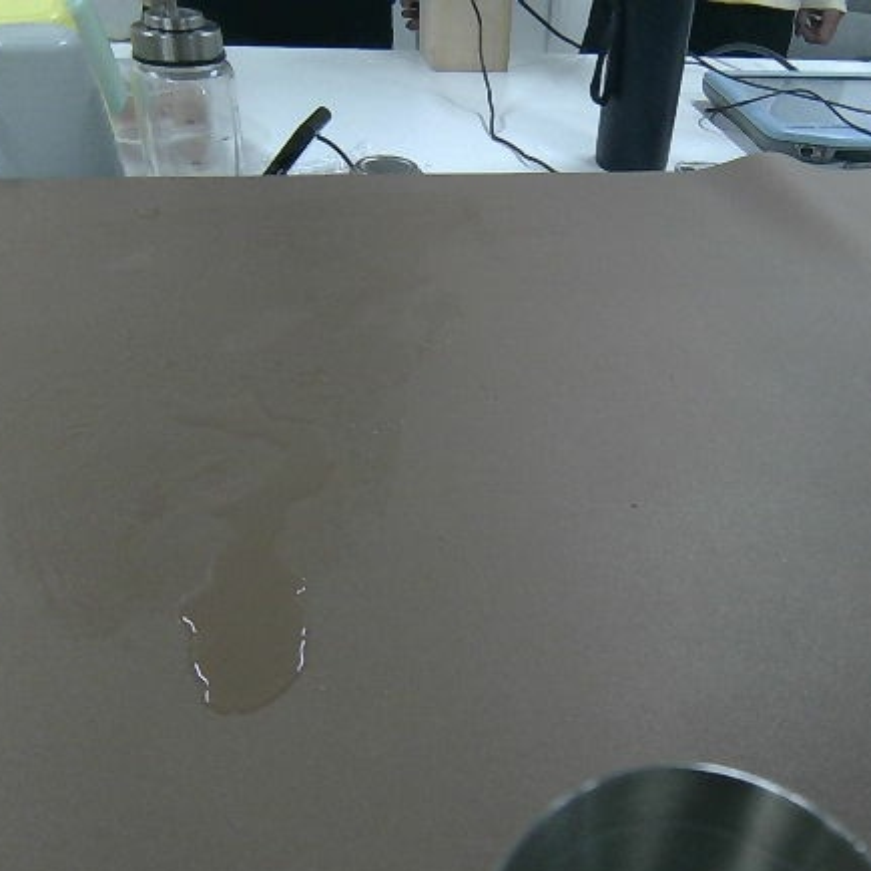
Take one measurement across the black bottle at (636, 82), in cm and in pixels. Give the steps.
Real size ~ 7.7 cm
Endpoints: (595, 76), (679, 90)
Size in pixels = sqrt((679 - 595)**2 + (90 - 76)**2) = 85 px
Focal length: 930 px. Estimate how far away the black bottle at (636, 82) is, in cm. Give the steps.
Distance = focal length * real size / size in pixels = 930 * 7.7 / 85 = 84.2 cm
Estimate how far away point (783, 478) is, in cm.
35.5
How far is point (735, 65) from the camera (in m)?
1.218
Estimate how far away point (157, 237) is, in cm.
46.3
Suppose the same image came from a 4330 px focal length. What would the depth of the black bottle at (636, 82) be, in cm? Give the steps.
Distance = focal length * real size / size in pixels = 4330 * 7.7 / 85 = 392.2 cm
